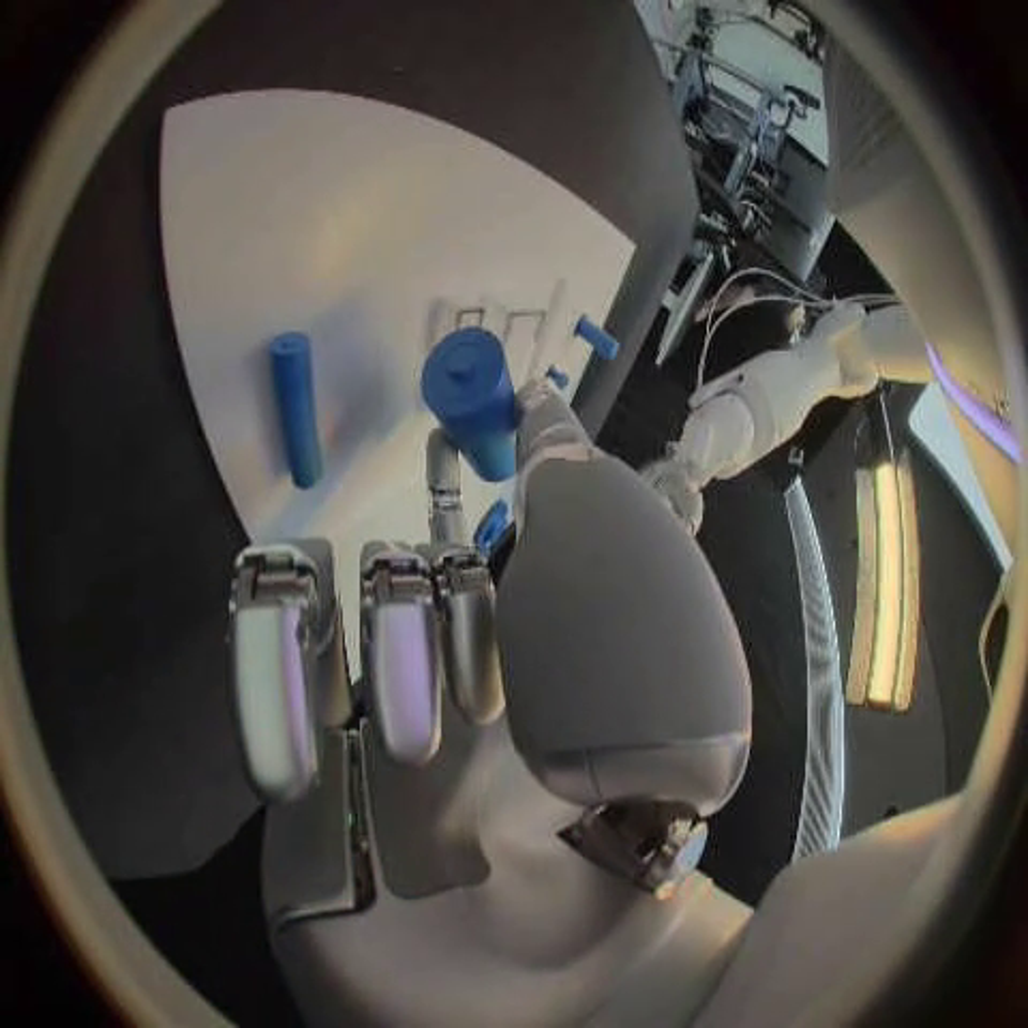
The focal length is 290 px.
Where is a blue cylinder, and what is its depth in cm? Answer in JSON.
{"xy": [290, 352], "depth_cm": 7.2}
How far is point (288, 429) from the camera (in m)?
0.09
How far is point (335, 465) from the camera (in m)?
0.13
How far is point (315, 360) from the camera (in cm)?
9.4
